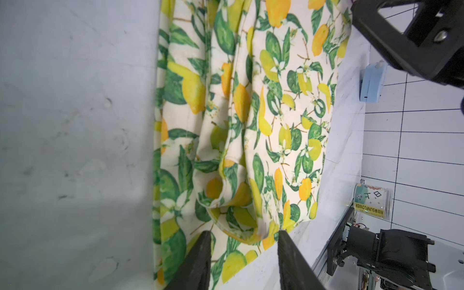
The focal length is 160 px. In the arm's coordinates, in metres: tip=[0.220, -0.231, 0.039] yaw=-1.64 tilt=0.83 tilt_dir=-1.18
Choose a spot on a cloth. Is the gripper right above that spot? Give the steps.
Cloth: pixel (250, 57)
Spot straight below the gripper: (235, 237)
Gap right in the picture: about 0.025 m
Gap up in the picture: about 0.103 m
Picture right, in the arm's axes = (cos(yaw), sin(yaw)) = (cos(-1.64), sin(-1.64)) = (-0.069, -0.998)
Picture up, in the arm's axes = (-sin(yaw), cos(yaw)) = (0.998, -0.069)
Move = gap right * picture right + gap up * picture up = 0.025 * (-0.069, -0.998) + 0.103 * (0.998, -0.069) = (0.101, -0.032) m
Goal = tip + move = (0.220, -0.231) + (0.101, -0.032) = (0.321, -0.263) m
Distance to move = sqrt(0.101^2 + (-0.032)^2) = 0.106 m
Lined up (within 0.02 m)? 0.106 >= 0.02, so no
